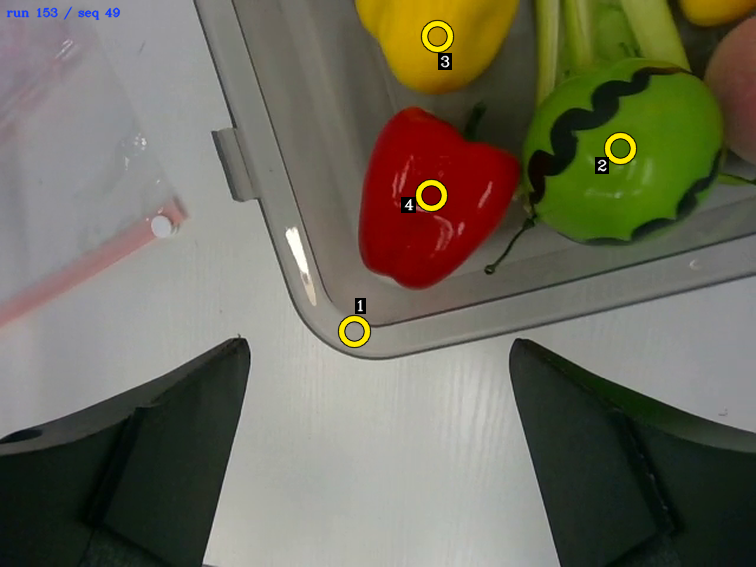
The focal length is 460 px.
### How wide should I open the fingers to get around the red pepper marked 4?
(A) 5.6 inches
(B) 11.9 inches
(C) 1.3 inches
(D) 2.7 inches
(D) 2.7 inches

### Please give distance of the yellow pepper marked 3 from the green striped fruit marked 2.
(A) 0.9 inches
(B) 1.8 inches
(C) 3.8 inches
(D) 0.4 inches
(C) 3.8 inches

